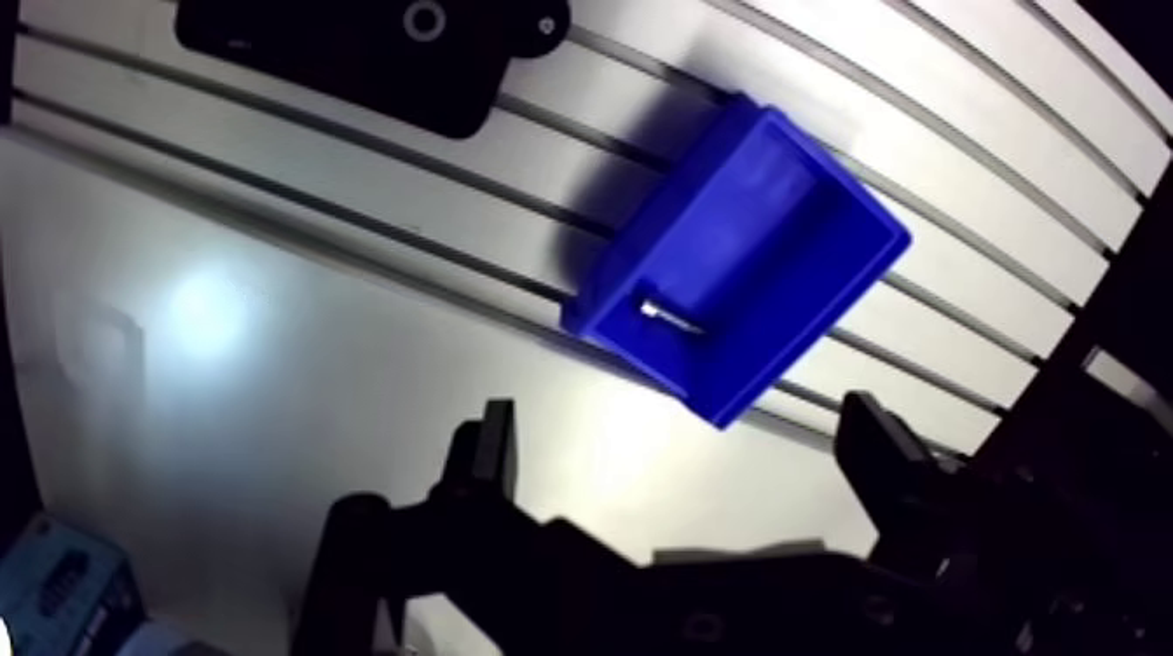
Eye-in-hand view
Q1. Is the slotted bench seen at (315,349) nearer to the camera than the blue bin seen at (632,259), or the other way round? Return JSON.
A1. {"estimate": "blue bin"}

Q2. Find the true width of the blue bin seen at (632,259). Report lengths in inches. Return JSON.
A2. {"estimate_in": 4.6}

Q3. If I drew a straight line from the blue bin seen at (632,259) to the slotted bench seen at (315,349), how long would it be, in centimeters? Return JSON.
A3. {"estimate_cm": 23.2}

